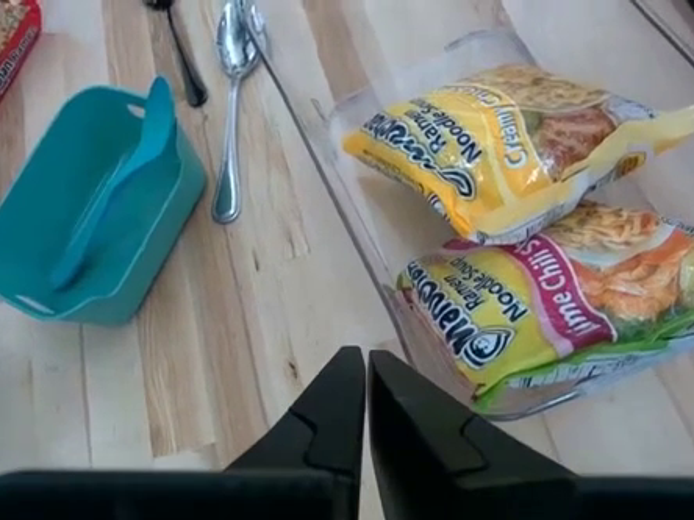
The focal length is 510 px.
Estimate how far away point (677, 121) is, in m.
0.209
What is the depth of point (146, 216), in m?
0.373
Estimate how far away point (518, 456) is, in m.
0.061
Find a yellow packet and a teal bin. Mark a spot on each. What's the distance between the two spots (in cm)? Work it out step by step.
Yellow packet: pixel (515, 139), depth ≈ 22.8 cm
Teal bin: pixel (94, 131), depth ≈ 36.7 cm
Difference across the image ≈ 25.6 cm
Depth difference = 36.7 − 22.8 = 13.9 cm
Distance = √(difference across the image² + depth difference²) = √(25.6² + 13.9²) = 29.1 cm
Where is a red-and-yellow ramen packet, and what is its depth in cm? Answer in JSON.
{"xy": [543, 306], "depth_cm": 19.6}
